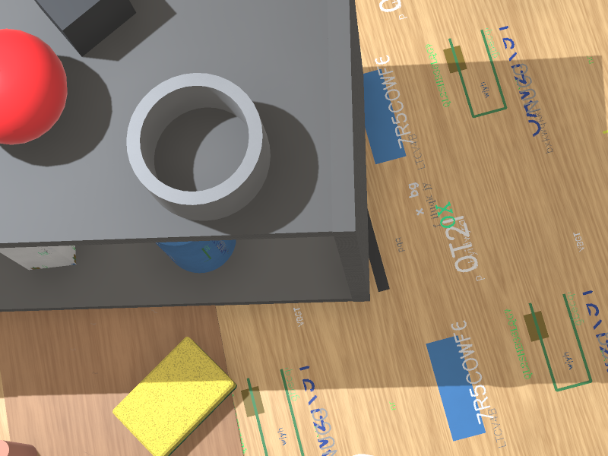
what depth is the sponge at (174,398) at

Somewhere near 1133 mm.

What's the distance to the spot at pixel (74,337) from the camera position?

That's 1180 mm.

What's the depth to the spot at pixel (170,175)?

The camera is 888 mm from the spot at pixel (170,175).

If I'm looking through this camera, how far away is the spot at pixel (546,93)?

Roughly 1196 mm from the viewpoint.

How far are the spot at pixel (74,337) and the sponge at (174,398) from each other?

Around 123 mm.

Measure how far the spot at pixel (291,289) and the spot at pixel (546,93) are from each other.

Just about 314 mm.

